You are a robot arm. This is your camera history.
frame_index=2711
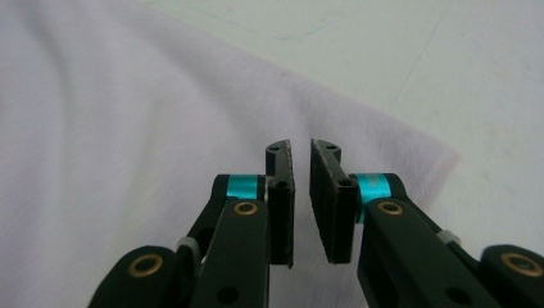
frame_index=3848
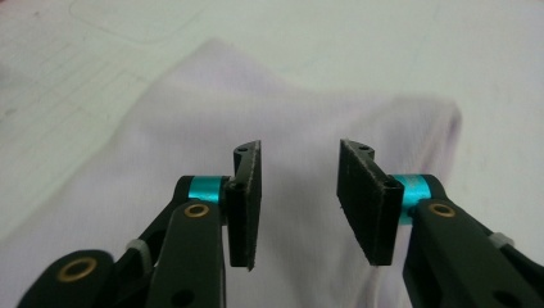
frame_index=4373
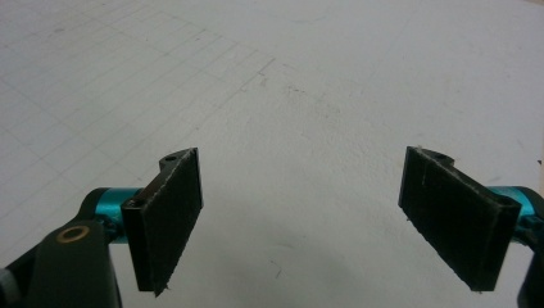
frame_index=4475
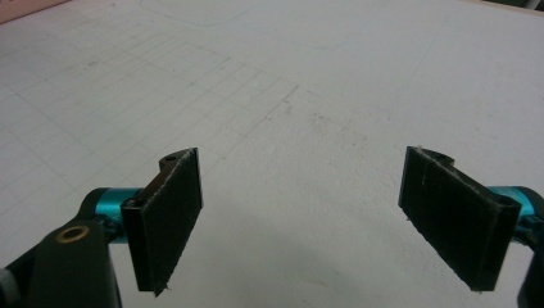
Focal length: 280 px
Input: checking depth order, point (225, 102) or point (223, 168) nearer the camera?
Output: point (223, 168)
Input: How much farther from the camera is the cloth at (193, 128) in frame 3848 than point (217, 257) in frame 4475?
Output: 6.0 cm
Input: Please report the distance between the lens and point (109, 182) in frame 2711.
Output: 14.7 cm
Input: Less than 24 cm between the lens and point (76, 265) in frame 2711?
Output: yes
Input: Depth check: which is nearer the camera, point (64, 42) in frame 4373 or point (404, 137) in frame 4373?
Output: point (404, 137) in frame 4373
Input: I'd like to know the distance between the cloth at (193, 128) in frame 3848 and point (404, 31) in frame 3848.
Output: 20.9 cm
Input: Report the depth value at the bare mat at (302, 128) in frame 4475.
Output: 20.2 cm
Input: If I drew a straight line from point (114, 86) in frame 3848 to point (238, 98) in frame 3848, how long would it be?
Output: 10.6 cm
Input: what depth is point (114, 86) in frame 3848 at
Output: 23.0 cm
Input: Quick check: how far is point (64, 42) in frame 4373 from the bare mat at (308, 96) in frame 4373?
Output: 21.7 cm
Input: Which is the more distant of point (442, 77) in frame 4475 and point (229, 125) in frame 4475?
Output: point (442, 77) in frame 4475
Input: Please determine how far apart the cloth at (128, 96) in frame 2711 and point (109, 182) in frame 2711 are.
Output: 6.2 cm
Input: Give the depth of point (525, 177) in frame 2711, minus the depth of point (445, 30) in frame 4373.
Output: -12.9 cm
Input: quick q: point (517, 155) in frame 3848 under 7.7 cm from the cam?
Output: no
